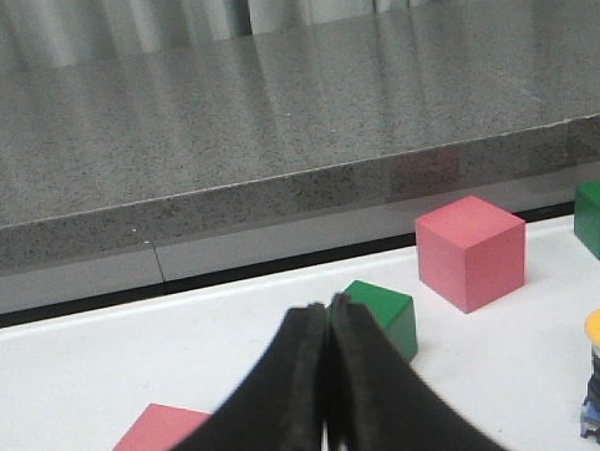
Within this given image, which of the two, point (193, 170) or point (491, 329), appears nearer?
point (491, 329)

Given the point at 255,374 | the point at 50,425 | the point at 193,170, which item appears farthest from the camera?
the point at 193,170

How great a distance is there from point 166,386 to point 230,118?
328 millimetres

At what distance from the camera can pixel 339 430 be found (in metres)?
0.093

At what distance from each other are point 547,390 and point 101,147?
1.633 ft

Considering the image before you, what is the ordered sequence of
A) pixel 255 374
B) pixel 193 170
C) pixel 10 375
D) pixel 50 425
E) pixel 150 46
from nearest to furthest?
pixel 255 374 < pixel 50 425 < pixel 10 375 < pixel 193 170 < pixel 150 46

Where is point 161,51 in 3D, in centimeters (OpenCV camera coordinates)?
(-24.8, -31.2, 110.0)

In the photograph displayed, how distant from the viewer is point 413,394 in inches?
3.18

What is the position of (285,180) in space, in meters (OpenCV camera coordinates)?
(-0.012, -0.039, 0.520)

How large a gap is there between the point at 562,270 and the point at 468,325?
10.1cm

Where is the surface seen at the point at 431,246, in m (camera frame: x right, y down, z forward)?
(0.104, 0.016, 0.479)

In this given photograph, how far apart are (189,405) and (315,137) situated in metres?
0.274

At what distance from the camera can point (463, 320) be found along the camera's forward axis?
0.463m

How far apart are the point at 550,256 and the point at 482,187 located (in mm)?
82

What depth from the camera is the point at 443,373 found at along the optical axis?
420 millimetres

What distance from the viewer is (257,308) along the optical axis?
1.719ft

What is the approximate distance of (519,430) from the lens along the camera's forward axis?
36.9cm

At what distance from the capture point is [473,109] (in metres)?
0.582

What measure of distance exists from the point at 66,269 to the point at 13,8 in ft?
2.412

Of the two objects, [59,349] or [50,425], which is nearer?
[50,425]

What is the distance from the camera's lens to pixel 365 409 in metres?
0.077

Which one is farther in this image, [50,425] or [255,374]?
[50,425]

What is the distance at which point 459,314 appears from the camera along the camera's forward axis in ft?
1.544
